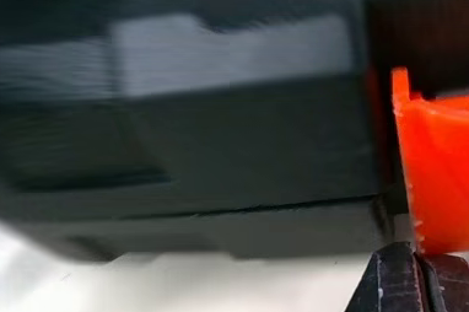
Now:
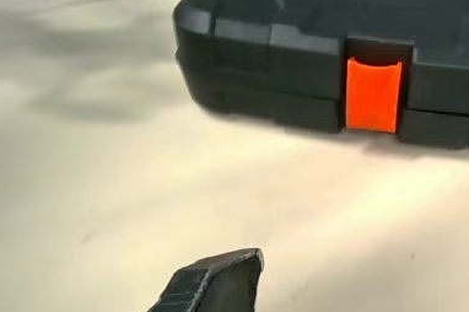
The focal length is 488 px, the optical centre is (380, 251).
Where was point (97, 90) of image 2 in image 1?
out of view
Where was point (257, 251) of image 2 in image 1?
moved
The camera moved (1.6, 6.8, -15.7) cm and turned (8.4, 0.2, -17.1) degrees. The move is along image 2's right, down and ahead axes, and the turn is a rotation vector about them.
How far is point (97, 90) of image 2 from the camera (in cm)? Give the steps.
In image 1: out of view, so can't triangulate
Depth ≈ 26.5 cm
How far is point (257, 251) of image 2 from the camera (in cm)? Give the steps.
In image 1: it moved, so can't triangulate
Depth ≈ 10.1 cm
